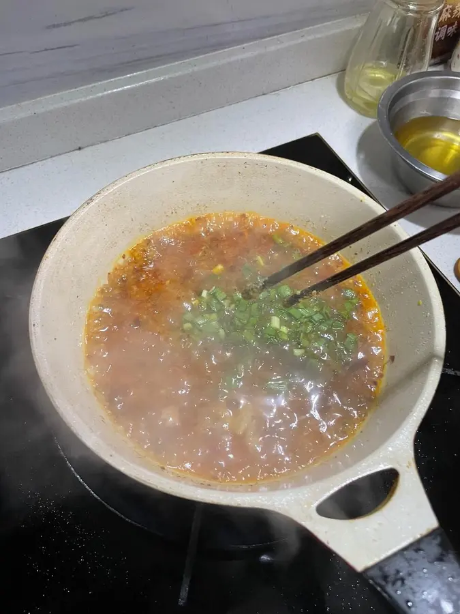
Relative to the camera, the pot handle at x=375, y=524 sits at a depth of 325 millimetres.
